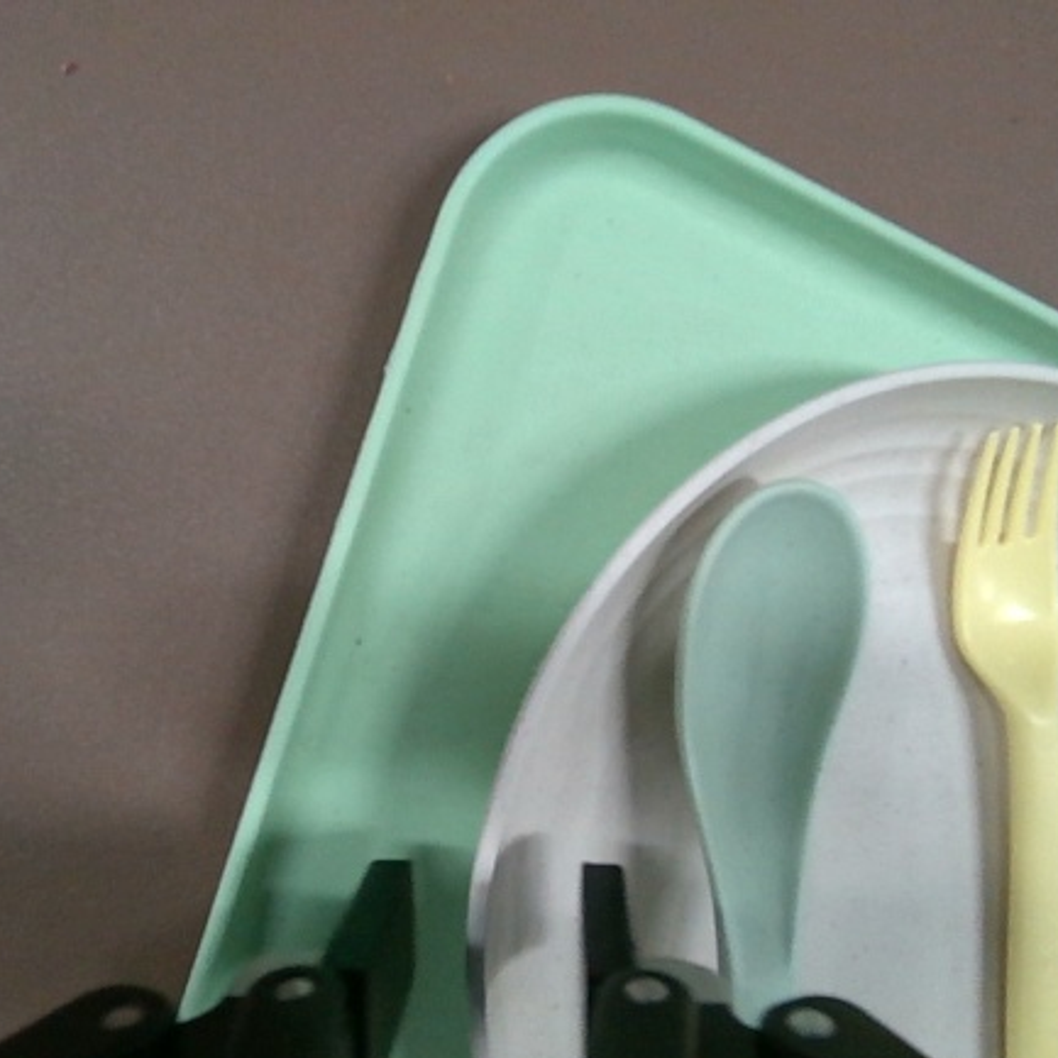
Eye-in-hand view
Question: How far apart, point to point, are the tray near (636, 291) and the spoon near (778, 592)? (Unit: centimetres)
Answer: 6.1

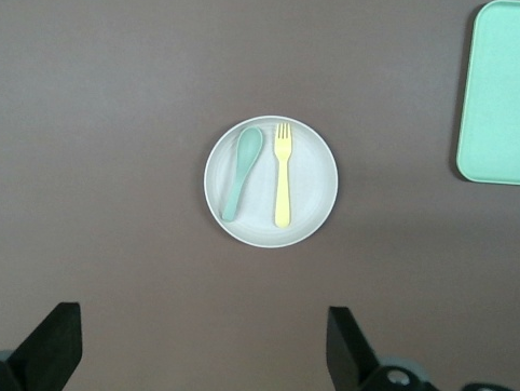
Question: How far apart, point to point, are the spoon near (250, 140) and the fork near (284, 137)? (Unit: centimetres)
Answer: 5.1

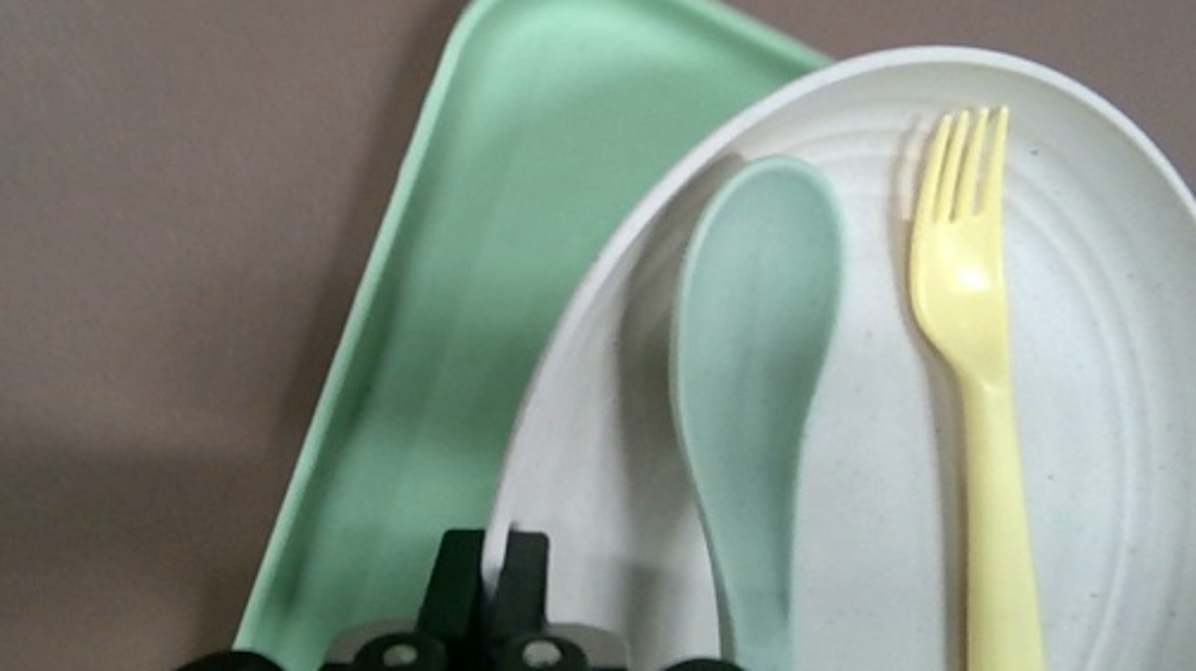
Question: How far apart, point to point, are the spoon near (760, 287) and the plate near (1130, 352)? (Unit: centimetres)
Answer: 10.3

